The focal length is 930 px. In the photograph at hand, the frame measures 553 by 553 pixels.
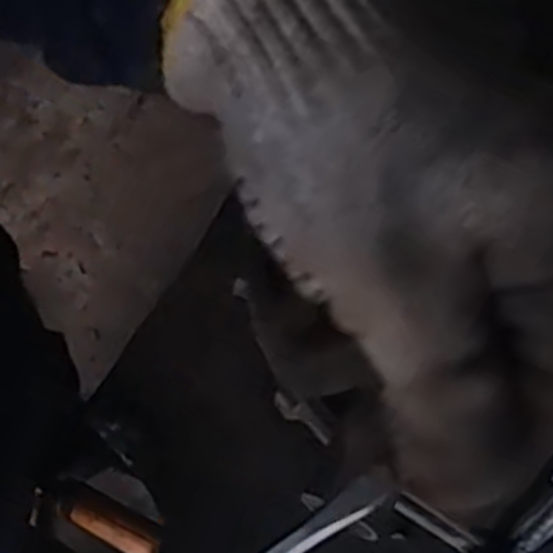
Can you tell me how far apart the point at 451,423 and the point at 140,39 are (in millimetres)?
122

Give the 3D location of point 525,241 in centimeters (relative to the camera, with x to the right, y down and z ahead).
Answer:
(5.4, -0.7, 20.8)

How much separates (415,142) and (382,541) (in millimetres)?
222

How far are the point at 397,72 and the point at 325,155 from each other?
22 millimetres

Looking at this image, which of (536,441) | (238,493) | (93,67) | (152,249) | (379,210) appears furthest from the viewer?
(152,249)

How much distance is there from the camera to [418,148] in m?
0.200

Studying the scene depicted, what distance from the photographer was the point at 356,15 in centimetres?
20.6

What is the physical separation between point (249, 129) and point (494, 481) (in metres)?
0.098

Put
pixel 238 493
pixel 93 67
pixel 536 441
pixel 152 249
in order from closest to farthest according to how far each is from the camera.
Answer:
pixel 536 441 < pixel 93 67 < pixel 238 493 < pixel 152 249

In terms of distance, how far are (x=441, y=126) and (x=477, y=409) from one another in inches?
2.51

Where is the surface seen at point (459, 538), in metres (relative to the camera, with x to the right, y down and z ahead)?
(0.072, 0.102, 0.357)

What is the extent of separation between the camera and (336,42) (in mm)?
204

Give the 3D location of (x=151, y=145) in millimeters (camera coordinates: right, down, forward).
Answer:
(-191, -197, 1436)

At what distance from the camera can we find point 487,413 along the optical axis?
0.702ft

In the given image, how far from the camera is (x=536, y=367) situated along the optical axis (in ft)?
0.724

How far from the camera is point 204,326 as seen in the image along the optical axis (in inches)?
15.60

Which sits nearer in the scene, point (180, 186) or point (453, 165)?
point (453, 165)

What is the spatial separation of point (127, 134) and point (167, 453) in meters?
1.107

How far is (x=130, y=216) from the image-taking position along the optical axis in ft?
4.587

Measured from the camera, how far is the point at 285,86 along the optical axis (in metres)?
0.205

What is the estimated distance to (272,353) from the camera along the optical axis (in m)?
0.404

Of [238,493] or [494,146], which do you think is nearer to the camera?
[494,146]

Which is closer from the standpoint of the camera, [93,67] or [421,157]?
[421,157]
